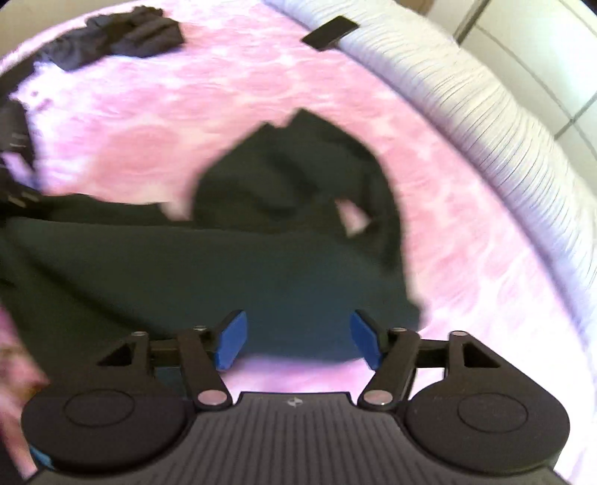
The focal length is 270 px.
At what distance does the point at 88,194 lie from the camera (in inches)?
9.99

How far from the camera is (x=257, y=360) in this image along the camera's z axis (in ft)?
0.791

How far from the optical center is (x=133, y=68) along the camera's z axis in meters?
0.357

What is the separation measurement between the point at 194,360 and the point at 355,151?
1.248 feet

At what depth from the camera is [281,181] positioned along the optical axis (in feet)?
1.051

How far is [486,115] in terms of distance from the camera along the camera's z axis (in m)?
0.460

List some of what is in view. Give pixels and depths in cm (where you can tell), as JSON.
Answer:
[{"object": "garment", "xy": [261, 268]}, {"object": "blanket", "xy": [447, 208], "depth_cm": 40.3}]

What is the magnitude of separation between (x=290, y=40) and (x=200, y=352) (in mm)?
709

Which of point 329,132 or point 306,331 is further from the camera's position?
point 329,132

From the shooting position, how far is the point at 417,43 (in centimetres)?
50.6

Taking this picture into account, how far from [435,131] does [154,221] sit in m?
0.558

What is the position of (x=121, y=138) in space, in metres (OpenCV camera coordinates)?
(-0.230, -0.163, 0.294)

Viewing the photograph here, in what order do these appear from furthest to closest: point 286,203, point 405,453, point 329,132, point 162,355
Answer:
point 329,132 > point 286,203 > point 162,355 > point 405,453

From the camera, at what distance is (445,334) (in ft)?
1.012

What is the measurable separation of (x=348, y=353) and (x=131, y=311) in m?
0.200

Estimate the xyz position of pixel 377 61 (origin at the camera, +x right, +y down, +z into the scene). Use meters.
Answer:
(0.212, -0.505, 0.552)

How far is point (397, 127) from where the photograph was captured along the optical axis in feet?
1.487

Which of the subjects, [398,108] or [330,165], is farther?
[398,108]
